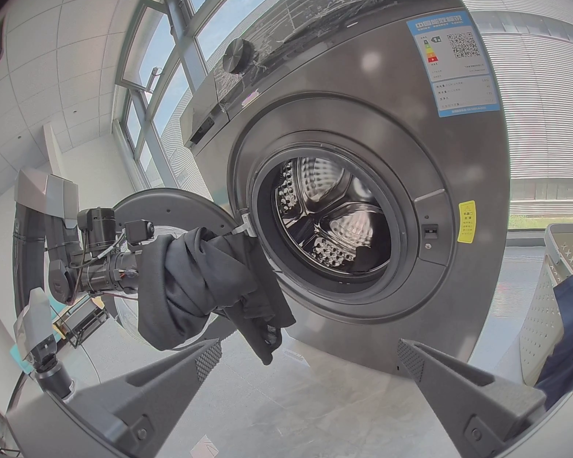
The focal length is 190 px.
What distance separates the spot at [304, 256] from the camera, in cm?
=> 49.4 centimetres
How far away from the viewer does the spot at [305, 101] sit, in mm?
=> 228 millimetres
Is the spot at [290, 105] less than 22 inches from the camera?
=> Yes
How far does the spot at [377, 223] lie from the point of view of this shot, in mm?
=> 537 millimetres
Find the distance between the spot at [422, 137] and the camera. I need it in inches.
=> 6.4 inches
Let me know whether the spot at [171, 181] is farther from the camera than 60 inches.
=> Yes
